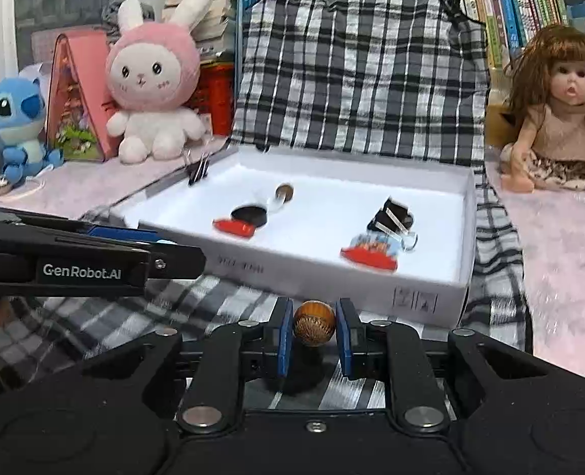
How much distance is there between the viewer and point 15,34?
53.1 cm

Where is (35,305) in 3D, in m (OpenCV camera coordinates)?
(-0.207, 0.058, 0.250)

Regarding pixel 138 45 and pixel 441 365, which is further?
pixel 138 45

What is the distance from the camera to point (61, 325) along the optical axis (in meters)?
0.231

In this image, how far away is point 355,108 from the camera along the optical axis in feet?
1.734

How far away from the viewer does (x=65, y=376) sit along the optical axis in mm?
63

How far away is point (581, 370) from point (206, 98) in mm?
668

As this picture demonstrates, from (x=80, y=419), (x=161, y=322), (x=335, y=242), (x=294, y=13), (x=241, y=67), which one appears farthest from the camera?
(x=241, y=67)

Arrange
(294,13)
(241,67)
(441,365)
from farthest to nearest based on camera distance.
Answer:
(241,67), (294,13), (441,365)

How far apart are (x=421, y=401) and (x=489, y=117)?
1.828ft

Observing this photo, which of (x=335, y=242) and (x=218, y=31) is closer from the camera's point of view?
(x=335, y=242)

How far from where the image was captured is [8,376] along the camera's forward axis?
7.12 inches

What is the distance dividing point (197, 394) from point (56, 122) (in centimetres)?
75.9

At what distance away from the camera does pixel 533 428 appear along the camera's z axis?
47 millimetres

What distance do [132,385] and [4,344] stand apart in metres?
0.233

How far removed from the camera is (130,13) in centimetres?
52.8

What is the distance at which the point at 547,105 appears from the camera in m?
0.396

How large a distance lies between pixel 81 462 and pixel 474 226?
0.921 feet

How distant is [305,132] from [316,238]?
28.0 centimetres

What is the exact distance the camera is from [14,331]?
0.220 meters

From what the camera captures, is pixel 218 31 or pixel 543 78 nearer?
pixel 543 78

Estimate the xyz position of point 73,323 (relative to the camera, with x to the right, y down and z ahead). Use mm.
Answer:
(-157, 63, 234)

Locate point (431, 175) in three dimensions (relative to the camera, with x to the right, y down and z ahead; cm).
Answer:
(15.3, -6.8, 39.6)
